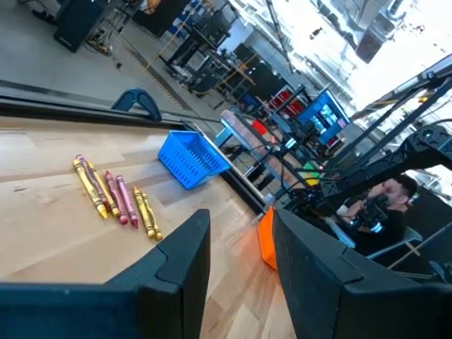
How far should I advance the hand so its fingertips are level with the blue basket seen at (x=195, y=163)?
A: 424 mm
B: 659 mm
A

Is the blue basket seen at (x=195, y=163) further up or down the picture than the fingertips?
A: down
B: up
B

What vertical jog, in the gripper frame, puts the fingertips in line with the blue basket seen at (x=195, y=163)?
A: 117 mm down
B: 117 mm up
A

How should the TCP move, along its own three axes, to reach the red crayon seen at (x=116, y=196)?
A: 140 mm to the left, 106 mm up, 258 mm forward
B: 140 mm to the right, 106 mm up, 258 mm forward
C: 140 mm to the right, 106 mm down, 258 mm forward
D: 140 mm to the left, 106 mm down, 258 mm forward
D

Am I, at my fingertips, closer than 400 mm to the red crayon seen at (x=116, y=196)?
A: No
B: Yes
B

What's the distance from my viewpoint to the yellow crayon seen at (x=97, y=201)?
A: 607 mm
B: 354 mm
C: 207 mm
B

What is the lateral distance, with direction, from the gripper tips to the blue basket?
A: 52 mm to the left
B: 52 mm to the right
A

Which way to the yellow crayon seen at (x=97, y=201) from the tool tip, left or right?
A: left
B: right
A

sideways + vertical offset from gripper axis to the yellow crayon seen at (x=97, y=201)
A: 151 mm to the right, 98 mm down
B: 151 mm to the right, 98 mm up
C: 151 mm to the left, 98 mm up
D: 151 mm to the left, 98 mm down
D

